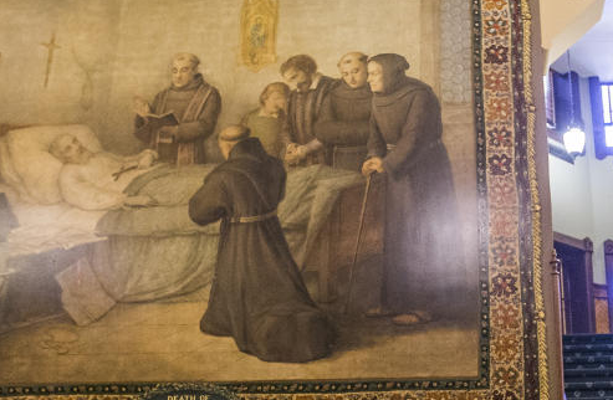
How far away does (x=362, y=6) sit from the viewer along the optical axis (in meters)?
5.10

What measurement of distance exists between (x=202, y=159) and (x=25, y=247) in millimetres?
1110

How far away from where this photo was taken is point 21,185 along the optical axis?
5007 millimetres

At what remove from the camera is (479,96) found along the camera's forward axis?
476 cm

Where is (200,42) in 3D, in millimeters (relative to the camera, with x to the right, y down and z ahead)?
(-629, -940, 5192)

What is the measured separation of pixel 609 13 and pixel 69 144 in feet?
26.9

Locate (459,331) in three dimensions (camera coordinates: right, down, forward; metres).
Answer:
(0.80, 0.69, 4.31)

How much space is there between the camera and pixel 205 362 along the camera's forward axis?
4.44 metres

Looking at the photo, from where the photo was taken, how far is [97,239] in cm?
481

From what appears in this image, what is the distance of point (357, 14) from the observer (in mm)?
5089

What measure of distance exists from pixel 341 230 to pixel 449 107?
94 centimetres

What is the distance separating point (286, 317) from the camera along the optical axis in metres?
4.48

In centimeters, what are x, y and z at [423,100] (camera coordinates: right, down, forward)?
(67, -57, 478)

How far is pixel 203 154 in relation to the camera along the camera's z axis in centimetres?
491

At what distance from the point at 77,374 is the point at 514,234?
8.05 feet

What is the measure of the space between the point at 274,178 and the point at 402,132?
767mm

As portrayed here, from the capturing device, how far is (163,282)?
15.3 ft

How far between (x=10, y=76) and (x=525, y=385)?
140 inches

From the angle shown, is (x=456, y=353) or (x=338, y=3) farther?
(x=338, y=3)

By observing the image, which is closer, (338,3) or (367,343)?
(367,343)
